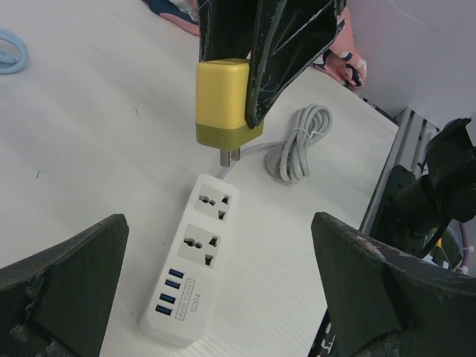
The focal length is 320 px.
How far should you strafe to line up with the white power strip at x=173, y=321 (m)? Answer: 0.037 metres to the left
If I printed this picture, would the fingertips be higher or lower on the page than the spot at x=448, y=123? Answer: lower
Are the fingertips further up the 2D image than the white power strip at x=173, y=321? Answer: yes
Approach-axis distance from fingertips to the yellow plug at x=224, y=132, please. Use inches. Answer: about 1.8 inches
